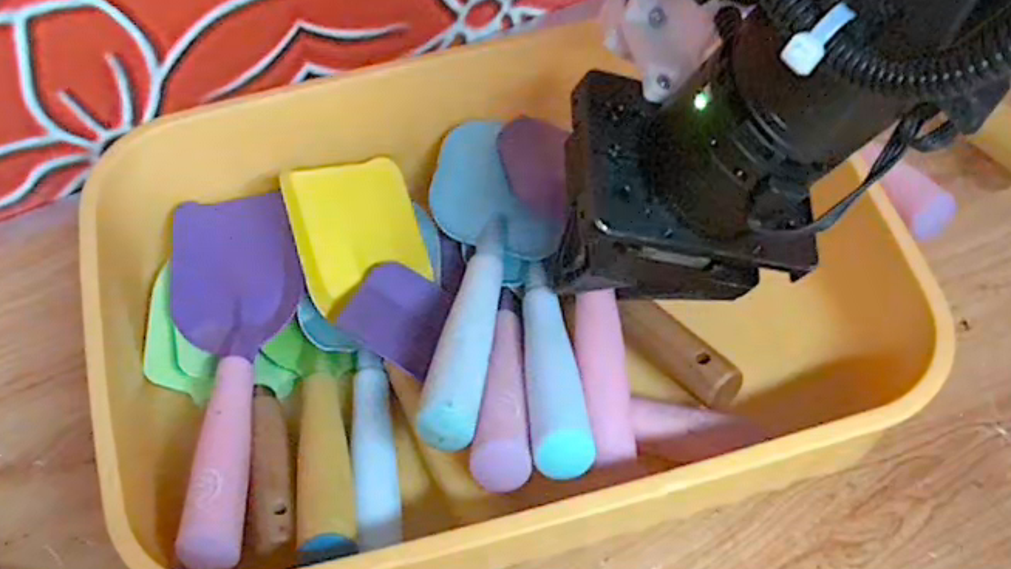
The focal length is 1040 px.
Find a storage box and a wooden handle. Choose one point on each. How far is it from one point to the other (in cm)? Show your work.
Storage box: at (846, 340), depth ≈ 49.6 cm
Wooden handle: at (660, 340), depth ≈ 48.6 cm
Gap across the image ≈ 9.0 cm
Depth gap = 49.6 - 48.6 = 1.0 cm
Total distance = sqrt(gap across the image^2 + depth gap^2) = sqrt(9.0^2 + 1.0^2) = 9.1 cm
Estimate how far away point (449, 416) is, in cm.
42.9
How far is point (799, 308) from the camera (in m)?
0.518
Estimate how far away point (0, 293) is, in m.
0.550
